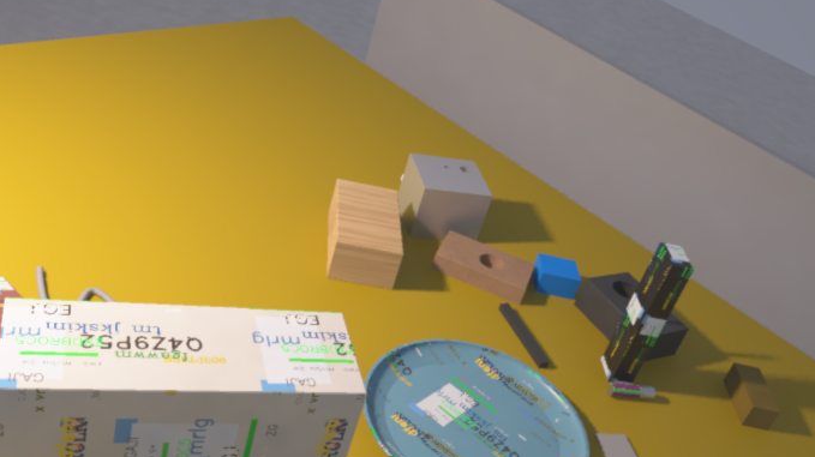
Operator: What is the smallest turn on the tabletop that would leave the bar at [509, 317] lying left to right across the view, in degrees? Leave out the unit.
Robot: 68
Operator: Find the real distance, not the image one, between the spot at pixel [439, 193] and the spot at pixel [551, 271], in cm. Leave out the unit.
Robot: 16.1
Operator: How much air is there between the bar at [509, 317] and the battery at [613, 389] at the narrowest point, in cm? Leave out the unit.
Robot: 6.5
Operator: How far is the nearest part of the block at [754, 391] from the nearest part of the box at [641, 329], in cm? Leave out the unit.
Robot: 12.3
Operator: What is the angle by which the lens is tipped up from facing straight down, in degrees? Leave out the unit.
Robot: 59
